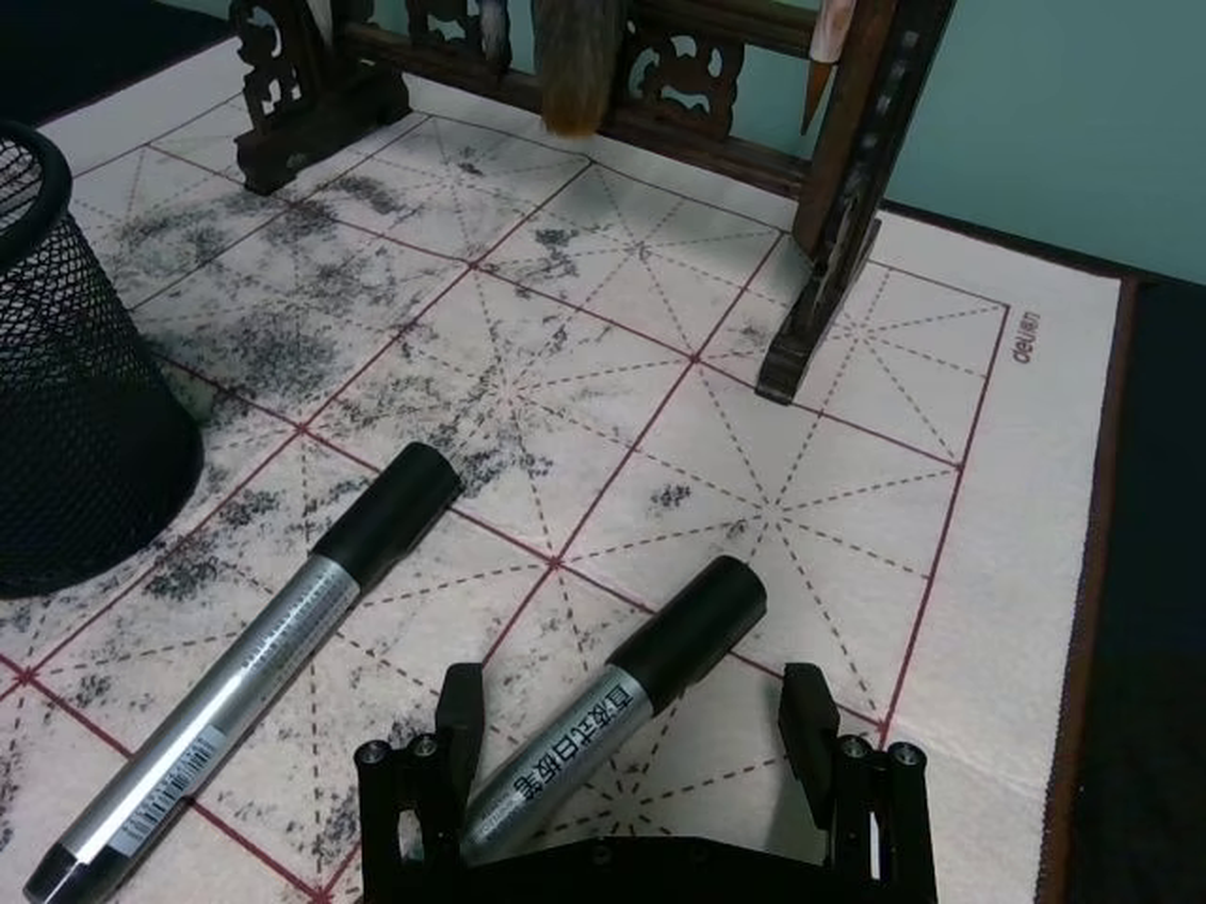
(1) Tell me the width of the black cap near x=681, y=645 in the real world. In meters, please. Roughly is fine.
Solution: 0.02 meters
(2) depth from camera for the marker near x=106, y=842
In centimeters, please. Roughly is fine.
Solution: 16 centimeters.
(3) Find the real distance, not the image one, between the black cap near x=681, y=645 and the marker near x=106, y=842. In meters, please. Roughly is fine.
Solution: Around 0.13 meters.
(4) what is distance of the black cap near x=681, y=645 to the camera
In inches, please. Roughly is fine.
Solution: 7 inches.
